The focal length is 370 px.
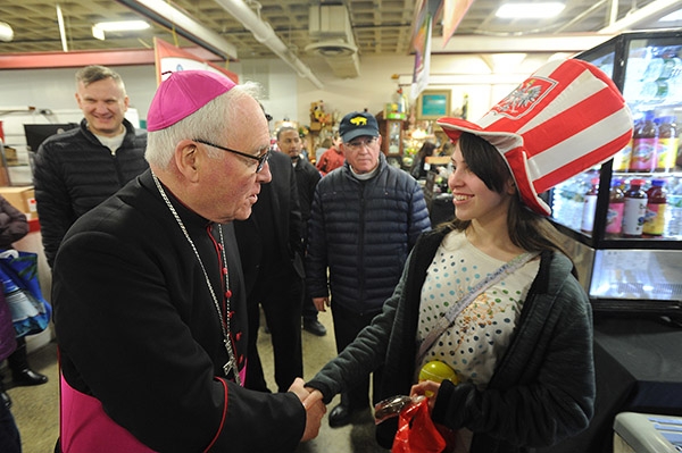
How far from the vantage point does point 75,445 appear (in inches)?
35.0

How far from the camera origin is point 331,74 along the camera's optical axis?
999 cm

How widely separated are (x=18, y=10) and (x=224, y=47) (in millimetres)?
3445

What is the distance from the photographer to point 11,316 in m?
2.36

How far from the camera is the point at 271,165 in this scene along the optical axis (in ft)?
6.92

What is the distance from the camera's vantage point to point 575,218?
7.26 ft

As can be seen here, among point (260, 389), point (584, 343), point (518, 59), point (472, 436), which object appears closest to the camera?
point (584, 343)

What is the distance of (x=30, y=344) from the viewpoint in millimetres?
3191

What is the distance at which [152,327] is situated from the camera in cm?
78

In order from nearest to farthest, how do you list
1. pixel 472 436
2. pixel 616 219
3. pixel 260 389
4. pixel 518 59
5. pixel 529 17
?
pixel 472 436 < pixel 616 219 < pixel 260 389 < pixel 529 17 < pixel 518 59

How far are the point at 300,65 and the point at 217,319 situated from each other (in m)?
7.57

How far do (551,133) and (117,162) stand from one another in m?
2.34

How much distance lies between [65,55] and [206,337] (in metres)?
7.68

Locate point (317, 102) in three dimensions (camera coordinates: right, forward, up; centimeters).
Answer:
(-61, 978, 326)

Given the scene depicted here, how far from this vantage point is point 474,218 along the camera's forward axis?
1.21 metres

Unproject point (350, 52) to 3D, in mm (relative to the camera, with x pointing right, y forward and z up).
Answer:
(174, 6707, 3138)

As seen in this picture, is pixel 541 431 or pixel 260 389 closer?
pixel 541 431

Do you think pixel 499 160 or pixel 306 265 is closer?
pixel 499 160

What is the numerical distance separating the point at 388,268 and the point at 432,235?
939mm

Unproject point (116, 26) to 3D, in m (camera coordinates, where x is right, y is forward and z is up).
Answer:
(-4.11, 6.80, 3.66)

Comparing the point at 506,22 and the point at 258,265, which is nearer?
the point at 258,265

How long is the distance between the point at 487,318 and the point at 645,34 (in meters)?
1.54

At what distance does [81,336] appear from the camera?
756 millimetres
